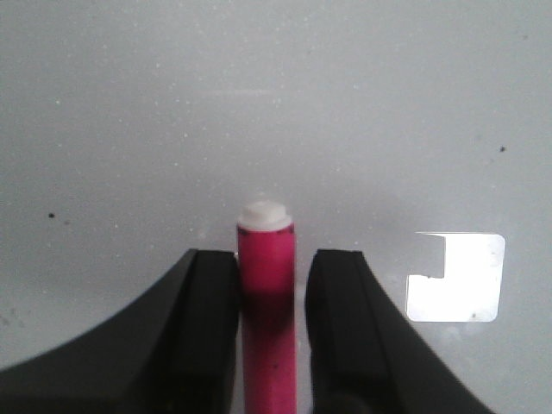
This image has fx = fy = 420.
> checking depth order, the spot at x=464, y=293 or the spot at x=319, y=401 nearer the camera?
The spot at x=319, y=401.
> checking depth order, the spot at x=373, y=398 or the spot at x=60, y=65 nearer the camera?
The spot at x=373, y=398.
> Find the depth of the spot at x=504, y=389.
13.3 cm.
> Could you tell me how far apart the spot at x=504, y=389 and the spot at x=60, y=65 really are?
16.4 cm.
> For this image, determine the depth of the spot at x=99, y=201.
12.5 cm.
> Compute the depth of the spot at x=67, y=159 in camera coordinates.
12.3 cm.
